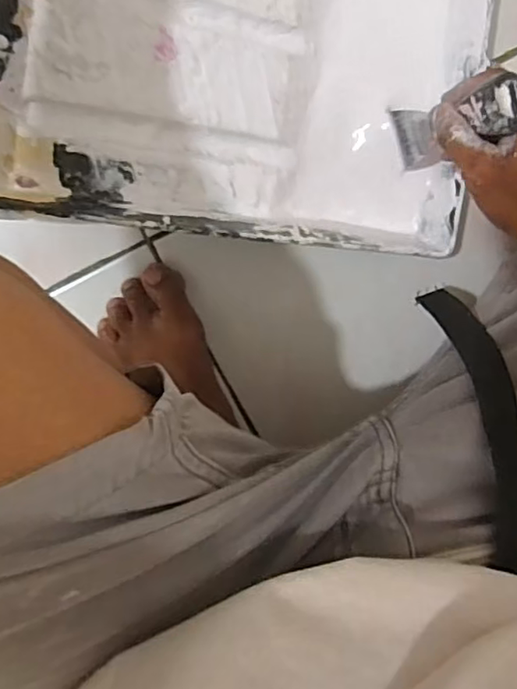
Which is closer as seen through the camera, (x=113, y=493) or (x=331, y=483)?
(x=113, y=493)

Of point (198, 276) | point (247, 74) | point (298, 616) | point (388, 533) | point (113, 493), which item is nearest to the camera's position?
point (113, 493)

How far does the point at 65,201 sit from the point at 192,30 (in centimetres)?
14.6

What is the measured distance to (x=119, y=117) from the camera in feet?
1.288

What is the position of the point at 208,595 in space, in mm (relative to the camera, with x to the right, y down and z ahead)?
(-20, 107, 288)

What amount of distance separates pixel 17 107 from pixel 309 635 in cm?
33.4

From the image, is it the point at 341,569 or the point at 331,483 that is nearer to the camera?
the point at 341,569

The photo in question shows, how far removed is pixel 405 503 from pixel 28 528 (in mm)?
208

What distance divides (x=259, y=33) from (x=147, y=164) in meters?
0.127

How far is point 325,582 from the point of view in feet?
0.909

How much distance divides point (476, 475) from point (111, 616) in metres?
0.198

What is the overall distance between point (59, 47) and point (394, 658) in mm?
376

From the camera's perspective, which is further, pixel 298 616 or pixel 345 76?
pixel 345 76

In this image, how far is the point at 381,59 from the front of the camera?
44.9 cm

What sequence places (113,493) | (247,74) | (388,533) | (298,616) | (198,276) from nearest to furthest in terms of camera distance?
(113,493) → (298,616) → (388,533) → (247,74) → (198,276)

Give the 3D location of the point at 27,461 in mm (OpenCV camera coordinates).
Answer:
(-71, 34, 202)

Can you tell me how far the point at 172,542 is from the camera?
26.1 centimetres

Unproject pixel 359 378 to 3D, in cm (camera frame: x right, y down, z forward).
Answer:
(9.2, 2.7, 54.0)

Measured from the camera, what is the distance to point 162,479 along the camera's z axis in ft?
0.852

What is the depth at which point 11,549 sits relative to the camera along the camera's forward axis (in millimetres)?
206

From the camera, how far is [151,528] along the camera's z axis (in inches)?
9.96

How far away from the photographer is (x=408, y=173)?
468mm

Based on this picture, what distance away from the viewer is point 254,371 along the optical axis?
54.7cm
